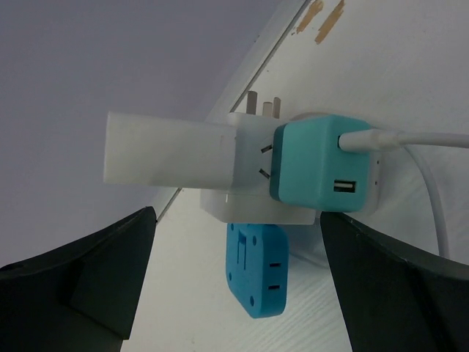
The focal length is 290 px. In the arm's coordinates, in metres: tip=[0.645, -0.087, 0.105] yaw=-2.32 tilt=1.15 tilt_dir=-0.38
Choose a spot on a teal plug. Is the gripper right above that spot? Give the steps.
Teal plug: at (322, 165)
Spot straight below the gripper: (238, 215)
Offset right in the picture ≈ 0.050 m
Offset up in the picture ≈ 0.018 m
Picture right, in the arm's axes = (cos(yaw), sin(yaw)) = (cos(-2.32), sin(-2.32)) = (-0.681, -0.732)
Picture up, in the arm's axes = (-sin(yaw), cos(yaw)) = (0.732, -0.681)
Move = offset right * picture right + offset up * picture up = 0.050 * (-0.681, -0.732) + 0.018 * (0.732, -0.681) = (-0.021, -0.049) m
Goal = tip + move = (0.645, -0.087) + (-0.021, -0.049) = (0.624, -0.136) m
Length of the move = sqrt((-0.021)^2 + (-0.049)^2) = 0.053 m
Lined up (within 0.02 m)? 0.053 >= 0.02, so no
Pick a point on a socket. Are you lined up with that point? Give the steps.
Socket: at (252, 207)
Spot straight below the gripper: (238, 215)
Offset right in the picture ≈ 0.004 m
Offset up in the picture ≈ 0.003 m
Picture right, in the arm's axes = (cos(yaw), sin(yaw)) = (cos(-2.32), sin(-2.32)) = (-0.681, -0.732)
Picture up, in the arm's axes = (-sin(yaw), cos(yaw)) = (0.732, -0.681)
Move = offset right * picture right + offset up * picture up = 0.004 * (-0.681, -0.732) + 0.003 * (0.732, -0.681) = (-0.001, -0.005) m
Goal = tip + move = (0.645, -0.087) + (-0.001, -0.005) = (0.644, -0.092) m
Length of the move = sqrt((-0.001)^2 + (-0.005)^2) = 0.005 m
Lined up (within 0.02 m)? 0.005 < 0.02, so yes
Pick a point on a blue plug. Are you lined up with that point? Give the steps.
Blue plug: at (259, 268)
Spot straight below the gripper: (238, 215)
Offset right in the picture ≈ 0.001 m
Offset up in the picture ≈ -0.029 m
Picture right, in the arm's axes = (cos(yaw), sin(yaw)) = (cos(-2.32), sin(-2.32)) = (-0.681, -0.732)
Picture up, in the arm's axes = (-sin(yaw), cos(yaw)) = (0.732, -0.681)
Move = offset right * picture right + offset up * picture up = 0.001 * (-0.681, -0.732) + (-0.029) * (0.732, -0.681) = (-0.022, 0.019) m
Goal = tip + move = (0.645, -0.087) + (-0.022, 0.019) = (0.623, -0.068) m
Length of the move = sqrt((-0.022)^2 + 0.019^2) = 0.029 m
Lined up (within 0.02 m)? 0.029 >= 0.02, so no
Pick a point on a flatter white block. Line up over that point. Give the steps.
Flatter white block: at (168, 150)
Spot straight below the gripper: (238, 215)
Offset right in the picture ≈ -0.002 m
Offset up in the picture ≈ 0.026 m
Picture right, in the arm's axes = (cos(yaw), sin(yaw)) = (cos(-2.32), sin(-2.32)) = (-0.681, -0.732)
Picture up, in the arm's axes = (-sin(yaw), cos(yaw)) = (0.732, -0.681)
Move = offset right * picture right + offset up * picture up = -0.002 * (-0.681, -0.732) + 0.026 * (0.732, -0.681) = (0.020, -0.016) m
Goal = tip + move = (0.645, -0.087) + (0.020, -0.016) = (0.665, -0.103) m
Length of the move = sqrt(0.020^2 + (-0.016)^2) = 0.026 m
Already lined up (within 0.02 m)? 0.026 >= 0.02, so no
